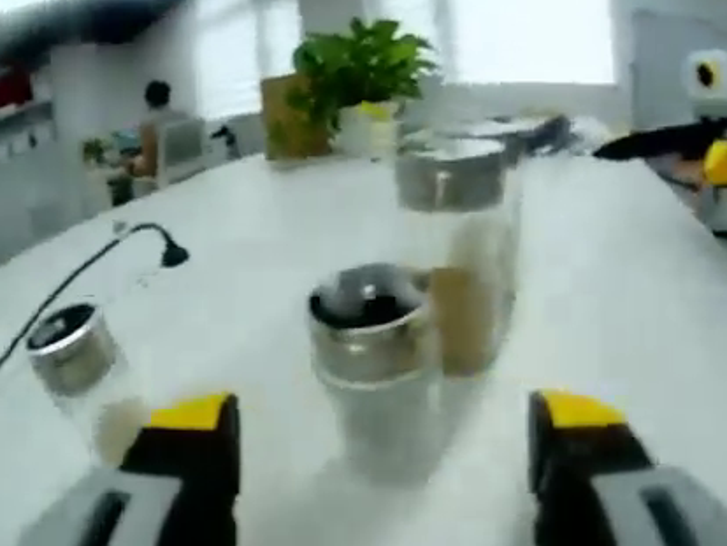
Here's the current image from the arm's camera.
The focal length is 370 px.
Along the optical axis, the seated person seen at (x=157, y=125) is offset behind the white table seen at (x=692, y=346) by 186.6 centimetres.
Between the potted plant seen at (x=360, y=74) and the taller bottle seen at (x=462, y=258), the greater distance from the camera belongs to the potted plant.
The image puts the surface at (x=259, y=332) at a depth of 26.5 centimetres.
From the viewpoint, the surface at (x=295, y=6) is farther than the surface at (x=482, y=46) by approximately 50.3 centimetres.
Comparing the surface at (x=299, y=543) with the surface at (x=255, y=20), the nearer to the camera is the surface at (x=299, y=543).
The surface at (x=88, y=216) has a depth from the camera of 100.4 centimetres.
